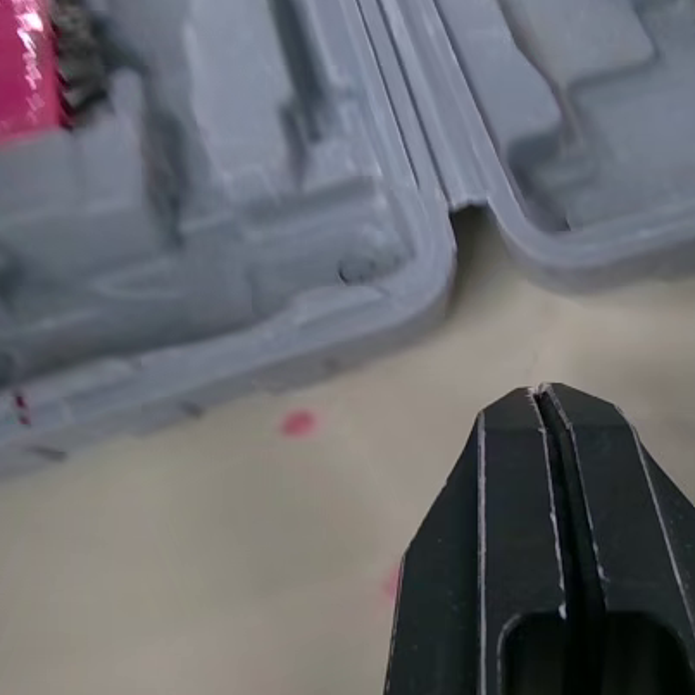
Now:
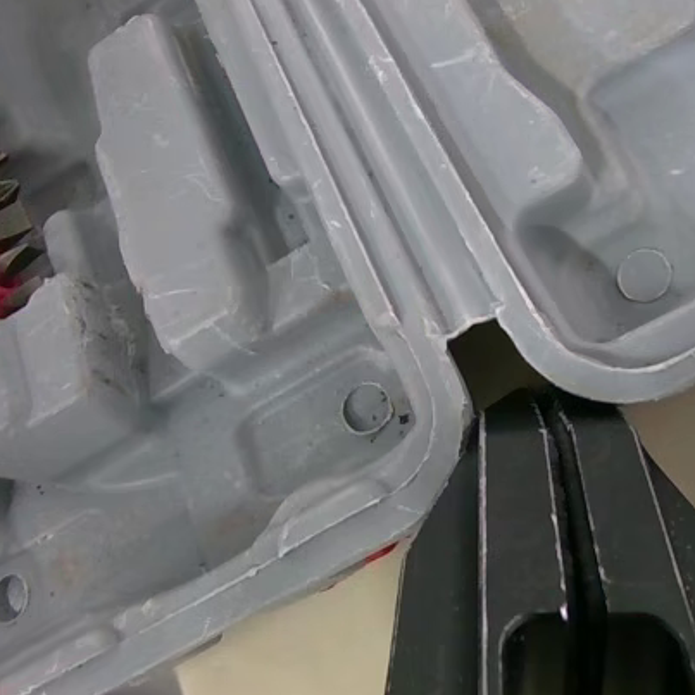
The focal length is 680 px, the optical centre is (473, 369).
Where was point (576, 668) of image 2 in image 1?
on the gripper
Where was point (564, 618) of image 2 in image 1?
on the gripper
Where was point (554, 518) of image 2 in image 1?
on the gripper
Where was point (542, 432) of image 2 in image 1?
on the gripper
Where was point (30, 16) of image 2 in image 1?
out of view
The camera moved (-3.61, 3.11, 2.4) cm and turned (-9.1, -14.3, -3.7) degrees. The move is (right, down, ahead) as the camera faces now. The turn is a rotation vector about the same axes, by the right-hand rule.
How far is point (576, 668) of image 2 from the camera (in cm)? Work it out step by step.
Same point in image 1: it moves with the camera, so can't triangulate
Depth by eye ≈ 6.1 cm
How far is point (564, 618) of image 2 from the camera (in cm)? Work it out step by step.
Same point in image 1: it moves with the camera, so can't triangulate
Depth by eye ≈ 5.7 cm
